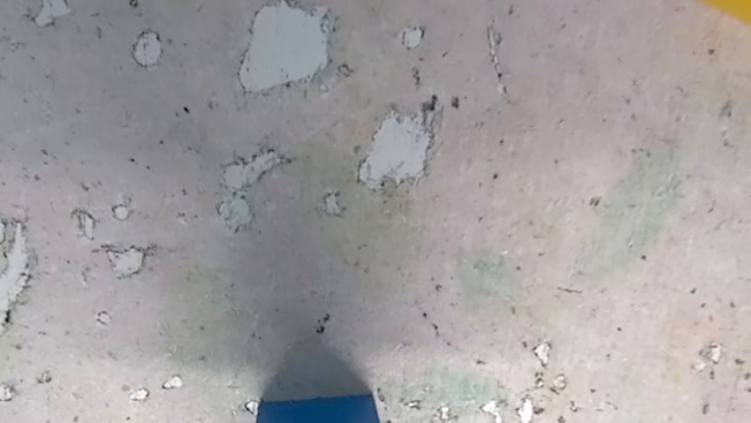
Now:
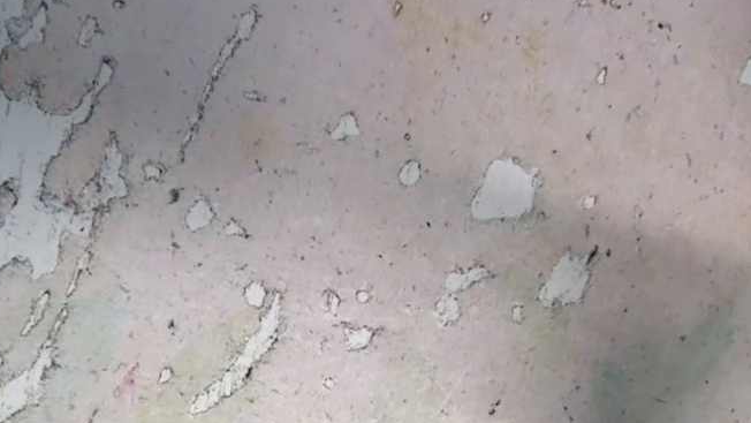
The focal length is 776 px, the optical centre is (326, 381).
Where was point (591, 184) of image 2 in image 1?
[412, 12]
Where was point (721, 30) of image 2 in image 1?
out of view
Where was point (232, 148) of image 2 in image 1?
out of view
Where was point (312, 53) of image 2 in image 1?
out of view
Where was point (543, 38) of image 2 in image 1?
out of view
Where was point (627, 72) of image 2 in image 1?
out of view
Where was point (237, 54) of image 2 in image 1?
out of view
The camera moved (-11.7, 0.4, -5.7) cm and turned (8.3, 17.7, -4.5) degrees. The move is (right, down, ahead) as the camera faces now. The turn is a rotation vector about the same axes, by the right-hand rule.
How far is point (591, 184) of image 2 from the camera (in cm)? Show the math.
In image 1: (412, 12)
Lens distortion: small, but non-square pixels can throw off triangulation
Depth: about 24.8 cm
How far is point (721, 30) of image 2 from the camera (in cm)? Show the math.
In image 1: out of view, so can't triangulate
Depth: about 25.2 cm
